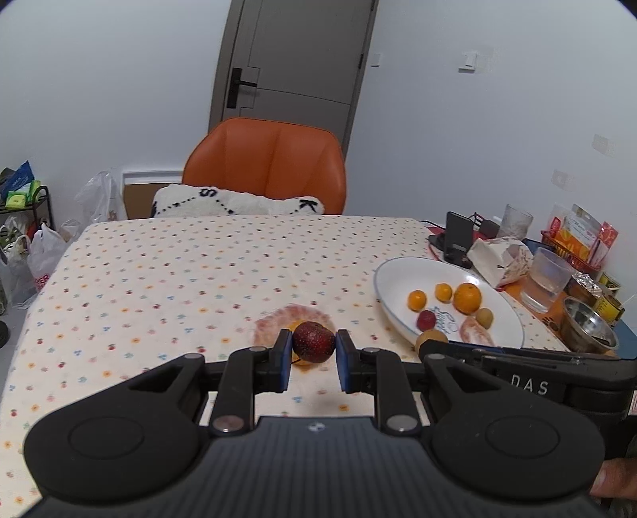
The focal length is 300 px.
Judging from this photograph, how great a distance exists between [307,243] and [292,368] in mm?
257

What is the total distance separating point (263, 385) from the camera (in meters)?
0.10

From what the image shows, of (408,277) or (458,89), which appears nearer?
(408,277)

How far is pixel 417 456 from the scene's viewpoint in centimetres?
4.8

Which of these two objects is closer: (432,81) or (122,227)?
(122,227)

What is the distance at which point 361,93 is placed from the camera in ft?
5.26

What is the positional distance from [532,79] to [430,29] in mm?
651

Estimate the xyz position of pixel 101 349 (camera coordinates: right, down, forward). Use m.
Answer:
(-0.196, 0.075, 0.210)

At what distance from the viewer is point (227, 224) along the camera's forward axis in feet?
1.58

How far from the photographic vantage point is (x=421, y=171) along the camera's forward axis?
126.2 cm

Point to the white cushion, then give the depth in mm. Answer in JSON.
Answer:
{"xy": [239, 203], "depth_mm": 744}

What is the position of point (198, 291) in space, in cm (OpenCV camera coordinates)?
(-13.2, 2.8, 31.5)

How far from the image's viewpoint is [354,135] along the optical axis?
5.657ft

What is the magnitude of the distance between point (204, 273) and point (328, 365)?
0.626 feet

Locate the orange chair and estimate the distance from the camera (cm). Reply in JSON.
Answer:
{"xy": [267, 167], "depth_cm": 83.3}

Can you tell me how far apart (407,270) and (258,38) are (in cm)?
156.1

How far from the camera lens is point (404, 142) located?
134.1 centimetres

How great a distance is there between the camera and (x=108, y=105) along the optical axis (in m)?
1.11

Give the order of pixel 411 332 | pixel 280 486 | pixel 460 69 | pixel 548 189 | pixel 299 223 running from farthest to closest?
pixel 460 69
pixel 548 189
pixel 299 223
pixel 411 332
pixel 280 486

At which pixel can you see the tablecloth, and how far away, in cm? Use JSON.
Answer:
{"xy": [167, 279], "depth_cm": 32.2}
